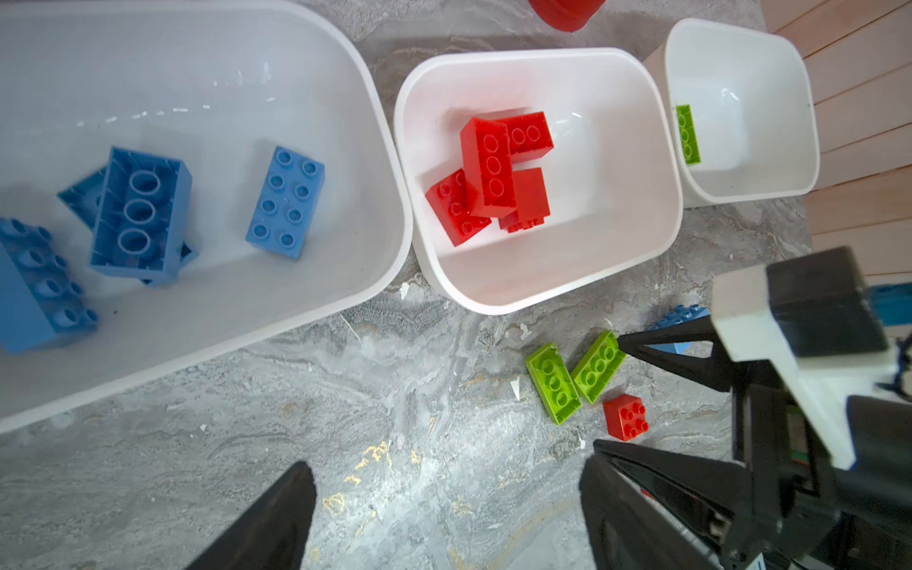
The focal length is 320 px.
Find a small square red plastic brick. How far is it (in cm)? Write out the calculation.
Pixel: (486, 163)
Opposite edges: (464, 170), (511, 164)
Span in pixels = √((511 - 464)² + (170 - 164)²) = 47 px
Real span ≈ 3.6 cm
Depth = focal length × real span / span in pixels = 320 × 3.6 / 47 = 24.5 cm
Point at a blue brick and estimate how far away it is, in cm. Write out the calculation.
Pixel: (292, 185)
Opposite edges: (271, 251), (303, 156)
Span in pixels = √((303 - 271)² + (251 - 156)²) = 100 px
Real span ≈ 6.4 cm
Depth = focal length × real span / span in pixels = 320 × 6.4 / 100 = 20.5 cm
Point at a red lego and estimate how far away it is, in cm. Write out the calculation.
Pixel: (444, 194)
Opposite edges: (442, 180), (473, 234)
Span in pixels = √((473 - 442)² + (234 - 180)²) = 62 px
Real span ≈ 4.6 cm
Depth = focal length × real span / span in pixels = 320 × 4.6 / 62 = 23.7 cm
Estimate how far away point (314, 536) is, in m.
0.225
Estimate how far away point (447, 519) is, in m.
0.259
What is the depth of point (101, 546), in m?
0.187
